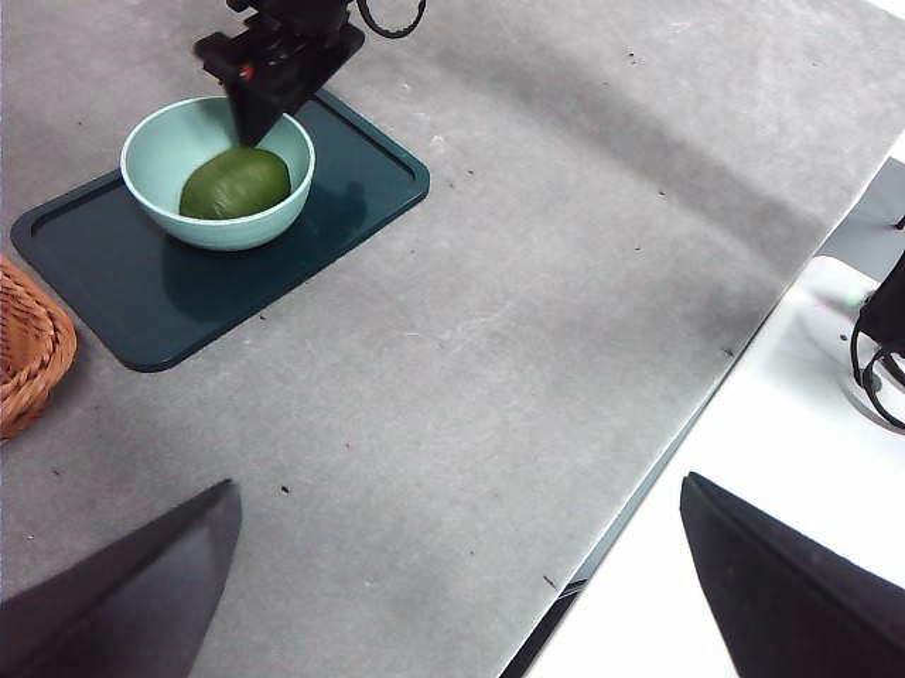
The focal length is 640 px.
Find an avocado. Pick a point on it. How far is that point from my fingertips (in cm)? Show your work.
Where the fingertips would meet: pixel (468, 493), depth ≈ 12.3 cm
Avocado: pixel (236, 181), depth ≈ 42.5 cm
Ahead = object depth − fingertip depth = 42.5 − 12.3 = 30.2 cm
Right of the fingertips ≈ -15.0 cm
Down from the fingertips ≈ -13.4 cm
Straight-line distance = √(ahead² + right² + down²) = √(30.2² + (-15.0)² + (-13.4)²) = 36.3 cm
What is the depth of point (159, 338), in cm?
40.9
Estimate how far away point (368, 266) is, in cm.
47.1
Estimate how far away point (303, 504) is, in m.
0.369
